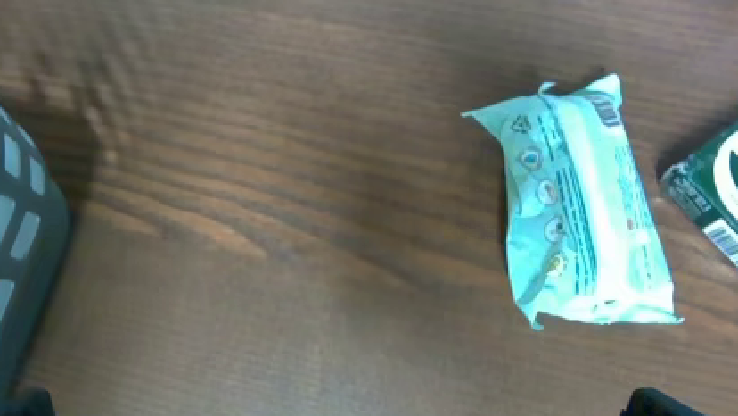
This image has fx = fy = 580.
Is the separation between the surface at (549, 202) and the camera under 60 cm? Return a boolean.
True
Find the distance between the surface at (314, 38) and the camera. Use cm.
That's 33 cm.
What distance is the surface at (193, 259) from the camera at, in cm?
Approximately 30 cm.
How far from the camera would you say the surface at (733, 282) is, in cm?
Roughly 28 cm.
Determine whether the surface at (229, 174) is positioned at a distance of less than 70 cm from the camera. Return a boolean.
True
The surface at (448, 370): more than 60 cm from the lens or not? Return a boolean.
False
